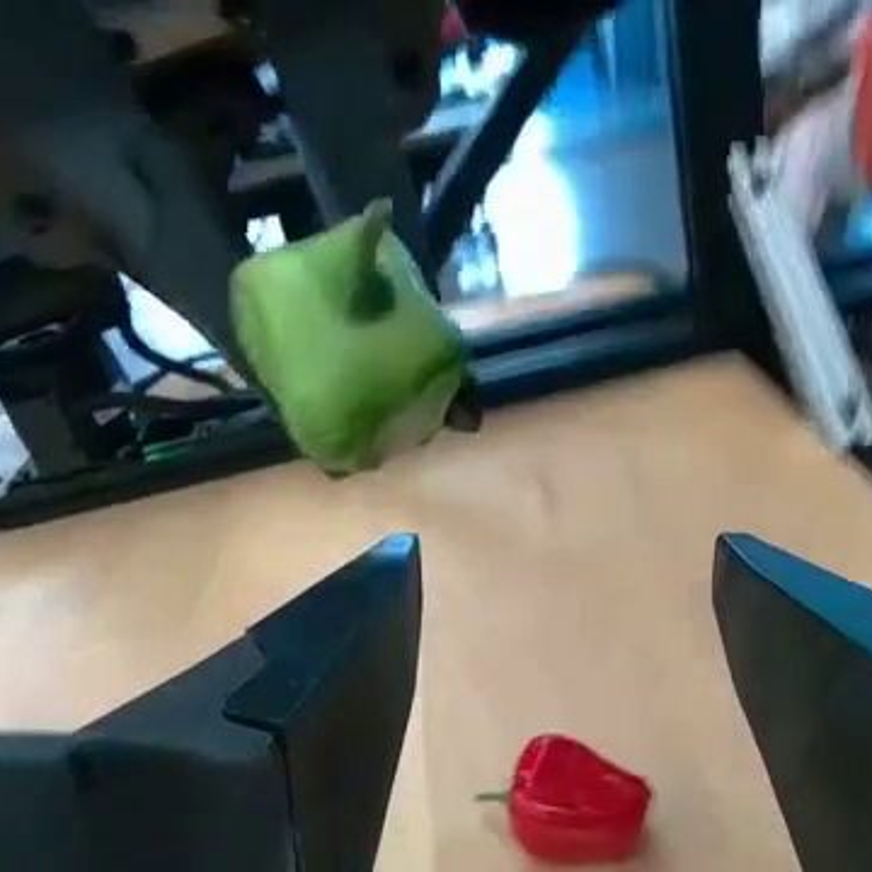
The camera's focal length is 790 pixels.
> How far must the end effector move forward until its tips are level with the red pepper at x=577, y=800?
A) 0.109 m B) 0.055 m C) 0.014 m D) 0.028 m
B) 0.055 m
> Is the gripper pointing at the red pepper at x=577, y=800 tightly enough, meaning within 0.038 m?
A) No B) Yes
A) No
